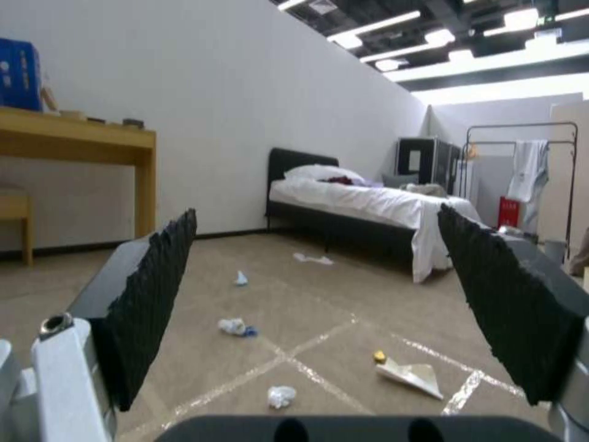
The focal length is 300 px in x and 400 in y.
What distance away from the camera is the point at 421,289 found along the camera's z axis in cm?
232.6

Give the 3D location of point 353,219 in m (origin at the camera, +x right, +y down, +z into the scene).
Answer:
(0.574, -0.018, 2.937)

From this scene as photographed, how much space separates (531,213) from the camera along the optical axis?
402.6 cm

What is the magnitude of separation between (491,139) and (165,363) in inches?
257.86

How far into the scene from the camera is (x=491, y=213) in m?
5.933

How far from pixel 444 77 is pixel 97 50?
7540 mm

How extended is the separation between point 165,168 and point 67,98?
83.6 cm

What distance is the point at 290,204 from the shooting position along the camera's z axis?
3535 millimetres

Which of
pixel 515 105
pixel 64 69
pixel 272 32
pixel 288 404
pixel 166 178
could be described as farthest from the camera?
pixel 515 105

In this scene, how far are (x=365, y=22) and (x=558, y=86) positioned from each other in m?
3.997

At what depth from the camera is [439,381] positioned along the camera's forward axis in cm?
125.7

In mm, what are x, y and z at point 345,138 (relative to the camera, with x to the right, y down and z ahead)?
(820, -1020, 4859)

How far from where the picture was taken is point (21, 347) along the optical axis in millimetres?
1217

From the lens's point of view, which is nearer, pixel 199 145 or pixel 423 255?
pixel 423 255

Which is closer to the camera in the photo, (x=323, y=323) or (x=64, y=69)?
(x=323, y=323)

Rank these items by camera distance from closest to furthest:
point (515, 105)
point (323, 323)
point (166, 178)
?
1. point (323, 323)
2. point (166, 178)
3. point (515, 105)

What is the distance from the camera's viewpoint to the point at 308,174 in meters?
3.734

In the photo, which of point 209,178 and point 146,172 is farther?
point 209,178

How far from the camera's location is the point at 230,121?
3334mm

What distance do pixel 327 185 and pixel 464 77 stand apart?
5996 mm

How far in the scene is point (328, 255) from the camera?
3.045 metres

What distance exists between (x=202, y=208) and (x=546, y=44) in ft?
25.661

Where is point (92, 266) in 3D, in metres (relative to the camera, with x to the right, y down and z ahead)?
(-1.465, 0.244, 2.146)
